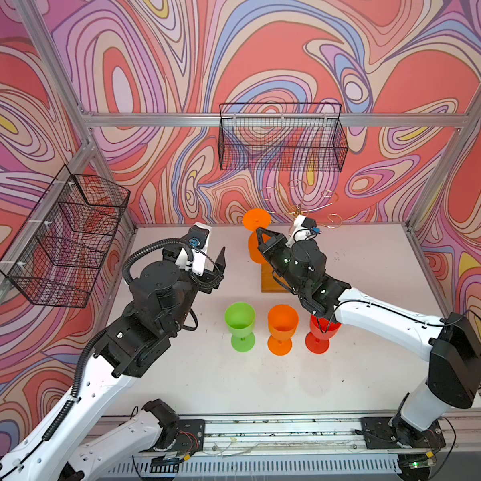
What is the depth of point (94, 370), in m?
0.418
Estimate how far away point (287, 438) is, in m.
0.751
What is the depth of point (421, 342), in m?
0.466
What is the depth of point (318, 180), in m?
1.139
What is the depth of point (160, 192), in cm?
115.3
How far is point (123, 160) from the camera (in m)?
1.038
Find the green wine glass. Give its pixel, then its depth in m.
(240, 316), 0.839 m
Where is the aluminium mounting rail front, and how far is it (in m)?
(287, 448), 0.736 m
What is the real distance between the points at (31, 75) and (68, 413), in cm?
82.2
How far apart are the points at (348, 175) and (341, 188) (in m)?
0.061
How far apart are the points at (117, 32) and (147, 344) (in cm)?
81.9
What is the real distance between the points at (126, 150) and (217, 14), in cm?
50.4
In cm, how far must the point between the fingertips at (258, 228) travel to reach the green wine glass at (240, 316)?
26.4
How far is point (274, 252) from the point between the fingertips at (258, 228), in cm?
10.7
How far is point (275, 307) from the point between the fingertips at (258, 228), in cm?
22.3
